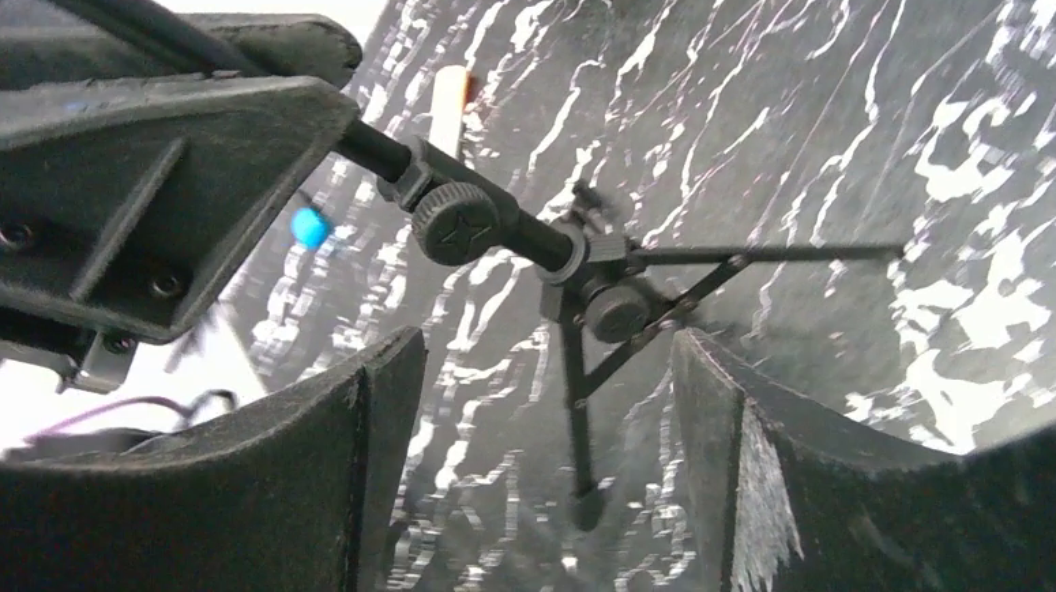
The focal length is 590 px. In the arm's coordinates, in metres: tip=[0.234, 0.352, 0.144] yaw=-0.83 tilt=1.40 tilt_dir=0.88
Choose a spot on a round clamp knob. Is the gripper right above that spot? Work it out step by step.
Round clamp knob: at (457, 227)
Where the gripper would land: (756, 425)
Offset right in the image: about -0.010 m
Offset up in the image: about 0.026 m
Image right, in the arm's axes = (cos(yaw), sin(yaw)) = (cos(-0.83), sin(-0.83)) = (0.675, -0.738)
Image up, in the arm's axes = (-sin(yaw), cos(yaw)) = (0.738, 0.675)
Move = offset right * image right + offset up * image up = -0.010 * (0.675, -0.738) + 0.026 * (0.738, 0.675) = (0.012, 0.025) m
Goal = tip + move = (0.234, 0.352) + (0.012, 0.025) = (0.246, 0.377) m
Length of the move = sqrt(0.012^2 + 0.025^2) = 0.028 m
Lined up (within 0.02 m)? 0.028 >= 0.02, so no
